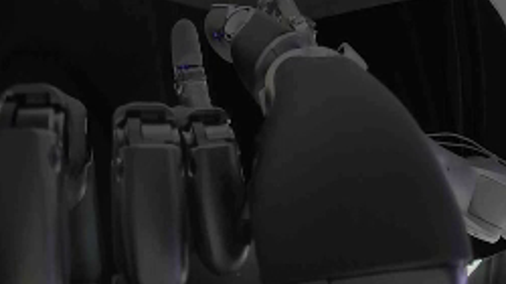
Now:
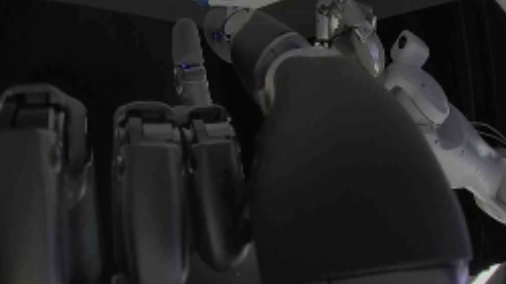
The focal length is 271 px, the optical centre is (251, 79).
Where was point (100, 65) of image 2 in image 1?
[82, 43]
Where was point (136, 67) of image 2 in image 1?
[120, 46]
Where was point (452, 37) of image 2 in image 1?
[442, 31]
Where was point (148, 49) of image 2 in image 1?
[133, 28]
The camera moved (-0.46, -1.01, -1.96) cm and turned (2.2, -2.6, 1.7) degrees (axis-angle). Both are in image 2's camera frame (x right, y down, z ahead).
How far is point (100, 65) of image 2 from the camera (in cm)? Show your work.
Same point in image 1: (82, 43)
Lens distortion: too large to triangulate
Estimated depth ≈ 73.0 cm
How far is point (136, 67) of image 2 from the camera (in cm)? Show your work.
Same point in image 1: (120, 46)
Lens distortion: too large to triangulate
Estimated depth ≈ 81.8 cm
